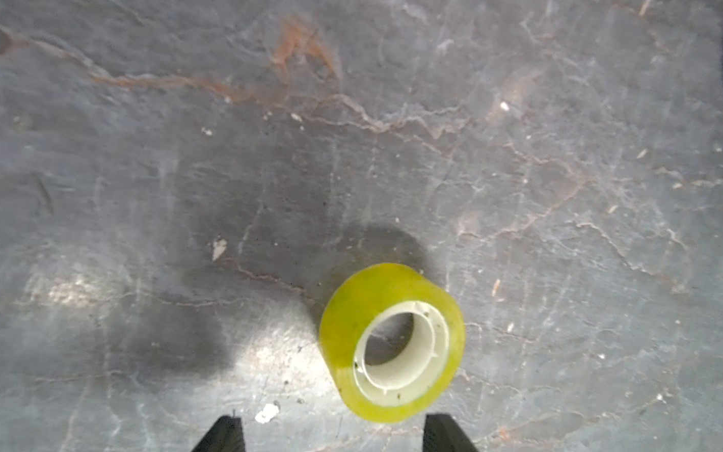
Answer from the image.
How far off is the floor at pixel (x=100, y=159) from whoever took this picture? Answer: About 8.3 cm.
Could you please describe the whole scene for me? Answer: A roll of yellowish tape with a white core rests on a grey, stone-like surface marked with pale and rusty brown veins. The tips of two dark gripper fingers show at the bottom edge. Light reflects off parts of the surface, and there are soft shadows on it.
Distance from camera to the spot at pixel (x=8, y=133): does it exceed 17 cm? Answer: No
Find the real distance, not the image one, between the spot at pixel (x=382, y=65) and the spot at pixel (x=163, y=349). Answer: It's about 10.6 cm.
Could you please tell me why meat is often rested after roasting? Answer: Resting helps the meat hold on to more of its juices when it is sliced.
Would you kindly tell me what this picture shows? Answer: It shows a roll of yellowish tape on a veined grey surface, with two dark gripper tips at the bottom edge.
